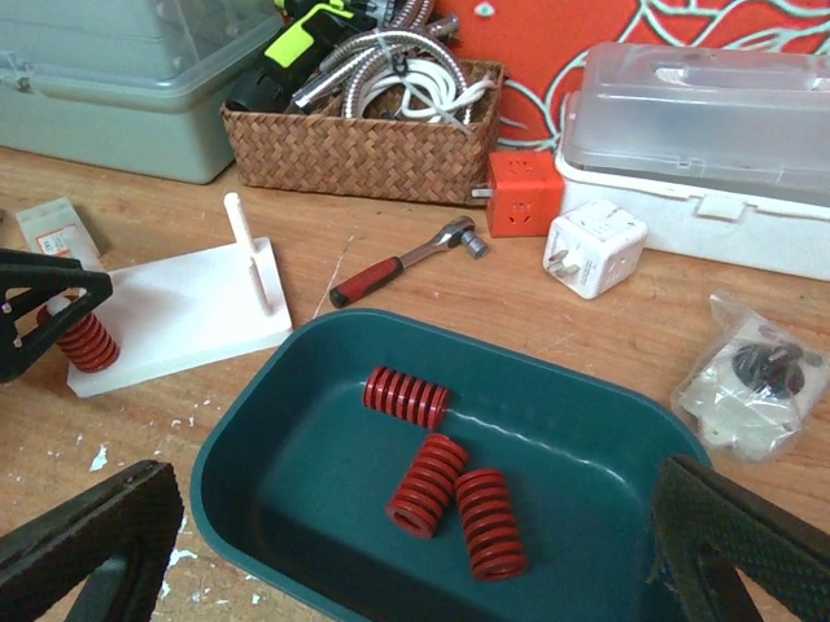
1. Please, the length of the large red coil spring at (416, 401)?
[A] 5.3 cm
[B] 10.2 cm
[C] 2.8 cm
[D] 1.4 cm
A
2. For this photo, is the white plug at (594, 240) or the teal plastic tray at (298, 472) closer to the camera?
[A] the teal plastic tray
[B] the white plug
A
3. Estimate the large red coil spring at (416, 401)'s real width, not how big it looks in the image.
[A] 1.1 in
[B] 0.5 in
A
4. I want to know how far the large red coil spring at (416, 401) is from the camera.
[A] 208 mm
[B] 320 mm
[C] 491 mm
B
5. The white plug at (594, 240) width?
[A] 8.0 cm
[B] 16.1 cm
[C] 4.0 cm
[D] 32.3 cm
A
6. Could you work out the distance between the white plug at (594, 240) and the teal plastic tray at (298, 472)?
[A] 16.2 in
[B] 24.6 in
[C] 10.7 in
C
